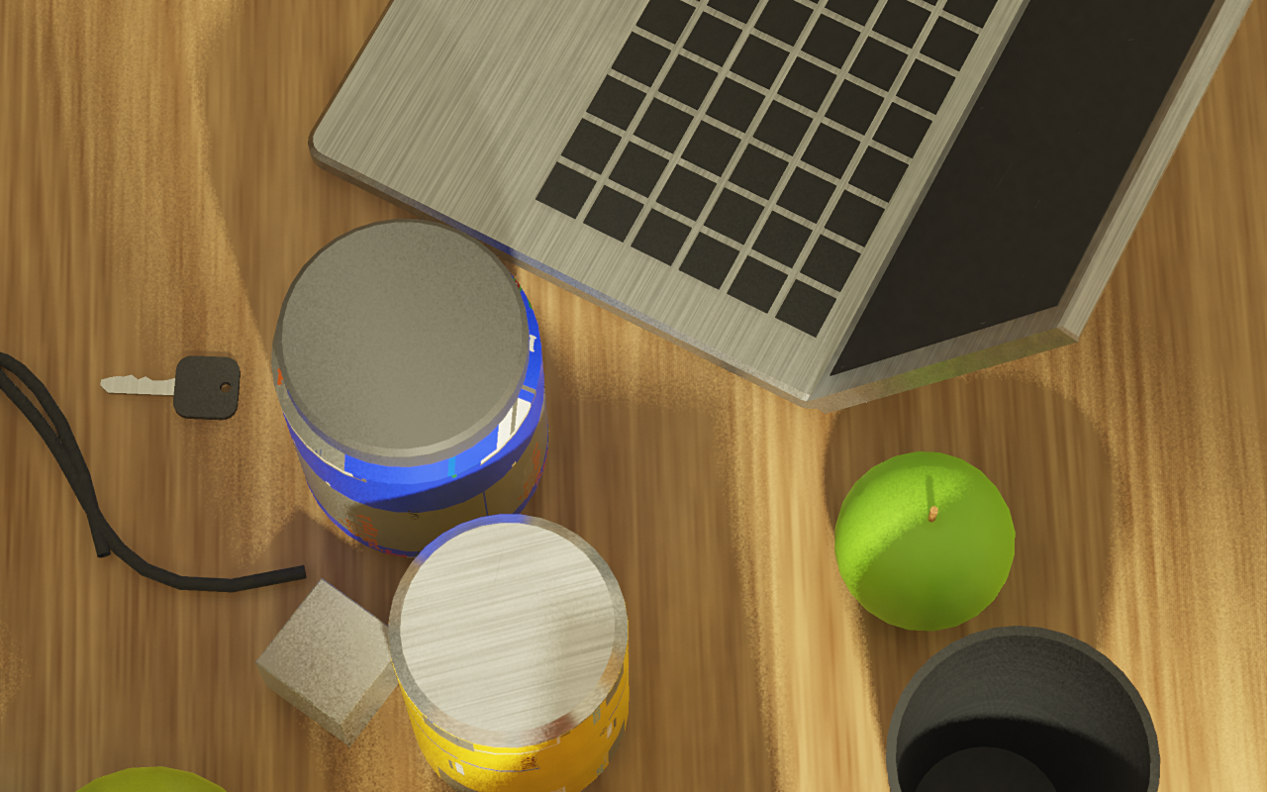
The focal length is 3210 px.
distance from the block at (332,662) to the jar at (411,383)?
A) 2 centimeters
B) 1 centimeter
C) 5 centimeters
D) 11 centimeters
Answer: D)
Which is closest to the camera between the can at (512,656) and the point at (828,34)?
A) the point at (828,34)
B) the can at (512,656)
Answer: B)
How far does the camera sit from the block at (332,662)?
A) 48 centimeters
B) 106 centimeters
Answer: B)
